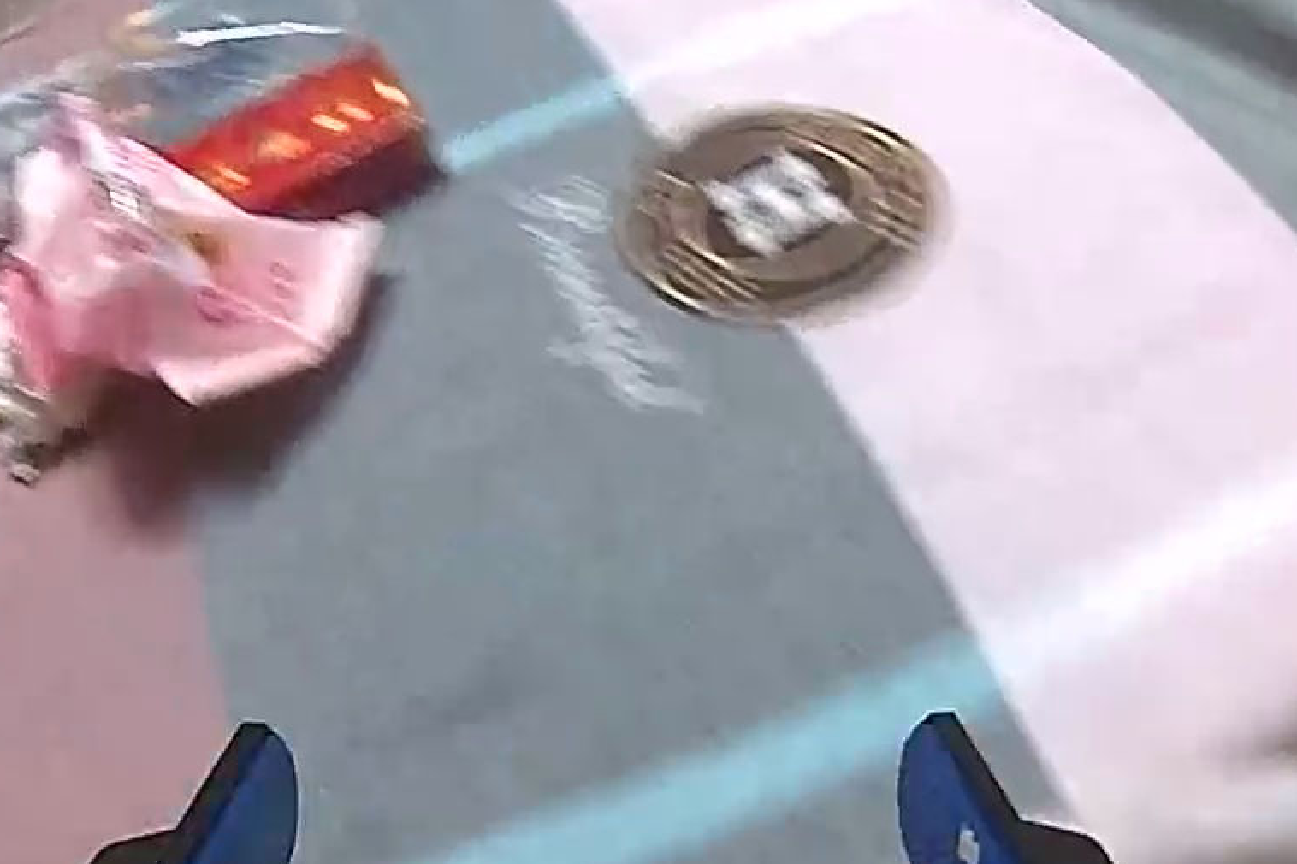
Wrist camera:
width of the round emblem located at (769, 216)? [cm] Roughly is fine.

8 centimetres

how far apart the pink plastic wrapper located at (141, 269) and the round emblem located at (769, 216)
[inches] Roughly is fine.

6 inches

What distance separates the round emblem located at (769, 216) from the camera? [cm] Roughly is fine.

27 centimetres

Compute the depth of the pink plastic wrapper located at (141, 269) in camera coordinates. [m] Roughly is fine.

0.23 metres

